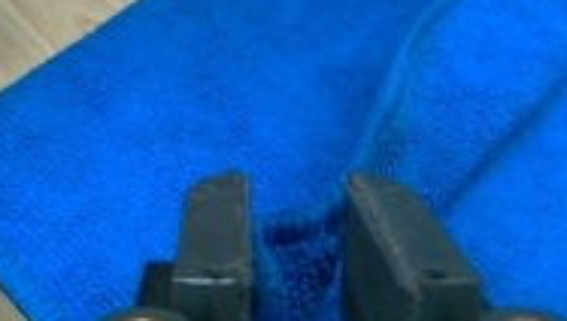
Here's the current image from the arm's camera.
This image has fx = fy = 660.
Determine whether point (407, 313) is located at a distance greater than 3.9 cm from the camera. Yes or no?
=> yes
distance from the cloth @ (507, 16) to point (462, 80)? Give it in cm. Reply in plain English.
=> They're about 3 cm apart.
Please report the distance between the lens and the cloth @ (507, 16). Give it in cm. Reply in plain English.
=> 19 cm from the camera.
